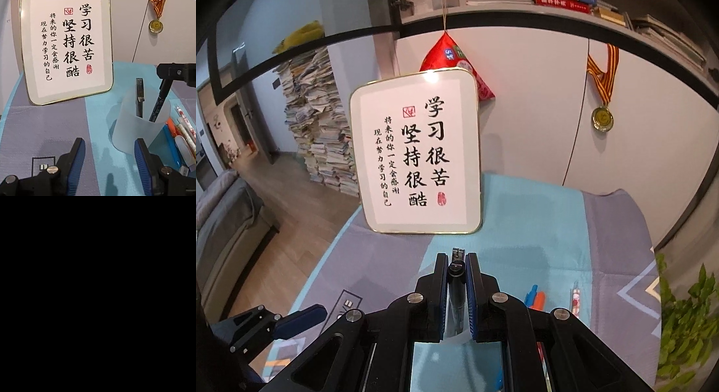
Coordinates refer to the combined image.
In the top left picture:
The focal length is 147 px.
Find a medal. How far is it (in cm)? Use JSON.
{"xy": [156, 26], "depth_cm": 55.0}
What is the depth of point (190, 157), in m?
0.23
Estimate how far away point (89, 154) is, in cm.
22.8
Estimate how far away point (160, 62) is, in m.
0.71
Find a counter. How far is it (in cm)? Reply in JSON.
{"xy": [53, 121], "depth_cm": 25.7}
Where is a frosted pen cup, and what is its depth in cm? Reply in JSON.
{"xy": [134, 124], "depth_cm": 18.3}
